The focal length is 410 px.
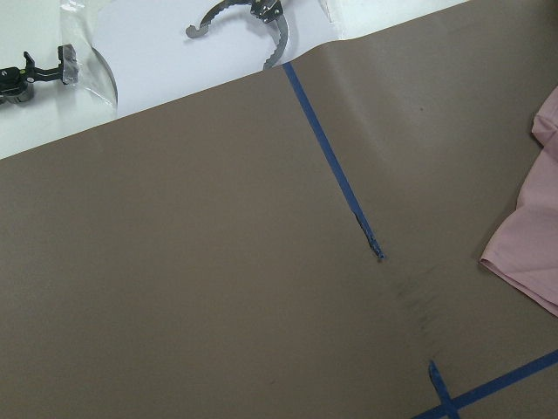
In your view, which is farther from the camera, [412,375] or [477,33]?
[477,33]

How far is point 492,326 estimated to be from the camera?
39.4cm

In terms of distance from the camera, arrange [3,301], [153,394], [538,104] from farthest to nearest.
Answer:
[538,104] → [3,301] → [153,394]

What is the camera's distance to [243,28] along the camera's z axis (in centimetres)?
58.0

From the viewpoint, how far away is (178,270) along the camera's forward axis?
0.41 meters

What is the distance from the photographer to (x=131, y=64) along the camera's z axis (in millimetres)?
562

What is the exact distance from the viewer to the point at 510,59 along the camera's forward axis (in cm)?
48.5

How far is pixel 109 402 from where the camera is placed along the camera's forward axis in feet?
1.23

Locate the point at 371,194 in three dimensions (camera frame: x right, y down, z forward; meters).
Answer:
(0.099, -0.019, 0.434)

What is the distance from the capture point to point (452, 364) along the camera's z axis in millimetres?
383

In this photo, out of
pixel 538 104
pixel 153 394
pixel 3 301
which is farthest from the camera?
pixel 538 104

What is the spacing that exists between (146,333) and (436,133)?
37.3cm

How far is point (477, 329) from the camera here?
0.39 metres

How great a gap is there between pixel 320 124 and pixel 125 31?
0.33 meters

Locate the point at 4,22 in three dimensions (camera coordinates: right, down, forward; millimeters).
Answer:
(-399, -276, 584)

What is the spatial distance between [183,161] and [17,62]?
32.7cm

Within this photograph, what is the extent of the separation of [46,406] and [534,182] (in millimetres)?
539

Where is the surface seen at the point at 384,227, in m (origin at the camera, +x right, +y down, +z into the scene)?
(0.110, 0.016, 0.423)

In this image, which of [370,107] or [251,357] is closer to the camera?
[251,357]

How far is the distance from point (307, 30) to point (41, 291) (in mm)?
475

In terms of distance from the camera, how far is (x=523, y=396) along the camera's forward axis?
37.5 cm

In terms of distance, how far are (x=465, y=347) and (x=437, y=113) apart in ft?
0.83
